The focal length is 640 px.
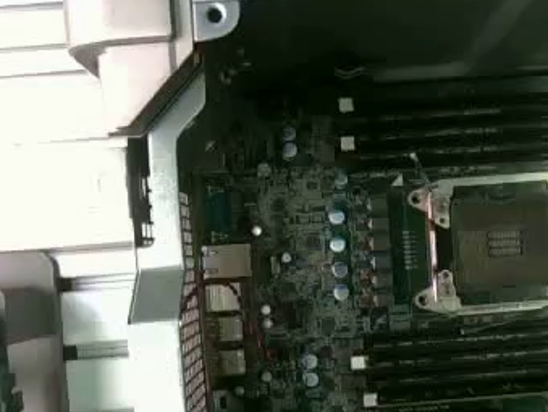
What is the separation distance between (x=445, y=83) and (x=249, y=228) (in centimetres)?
13.4

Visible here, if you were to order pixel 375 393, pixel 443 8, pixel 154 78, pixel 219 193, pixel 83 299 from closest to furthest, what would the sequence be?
pixel 154 78 → pixel 443 8 → pixel 375 393 → pixel 219 193 → pixel 83 299

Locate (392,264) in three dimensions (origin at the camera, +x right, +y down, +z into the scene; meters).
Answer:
(0.065, 0.032, 0.347)

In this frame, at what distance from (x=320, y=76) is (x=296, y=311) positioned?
0.126 meters

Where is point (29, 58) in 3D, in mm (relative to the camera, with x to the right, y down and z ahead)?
(-140, -84, 393)

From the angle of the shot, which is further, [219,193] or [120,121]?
[219,193]

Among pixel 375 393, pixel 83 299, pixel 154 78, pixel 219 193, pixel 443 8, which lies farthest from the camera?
pixel 83 299

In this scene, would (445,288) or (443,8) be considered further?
(445,288)

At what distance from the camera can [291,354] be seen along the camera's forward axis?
348 mm

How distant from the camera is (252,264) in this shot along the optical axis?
33.5 cm

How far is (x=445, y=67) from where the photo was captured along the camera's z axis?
341 millimetres

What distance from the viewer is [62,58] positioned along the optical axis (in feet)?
1.284

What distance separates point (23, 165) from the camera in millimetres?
389

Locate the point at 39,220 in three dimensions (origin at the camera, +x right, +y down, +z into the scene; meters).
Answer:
(-0.136, 0.009, 0.385)

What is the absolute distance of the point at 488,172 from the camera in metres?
0.348

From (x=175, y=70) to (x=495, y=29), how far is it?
5.99 inches

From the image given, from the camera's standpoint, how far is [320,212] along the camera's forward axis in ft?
1.160

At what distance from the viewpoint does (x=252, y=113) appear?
1.184 ft

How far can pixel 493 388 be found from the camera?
1.095 ft

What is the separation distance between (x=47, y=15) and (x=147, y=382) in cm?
26.8

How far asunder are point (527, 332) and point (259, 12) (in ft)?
0.750

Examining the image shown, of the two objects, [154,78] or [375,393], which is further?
[375,393]

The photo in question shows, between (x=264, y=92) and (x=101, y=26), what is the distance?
0.503ft
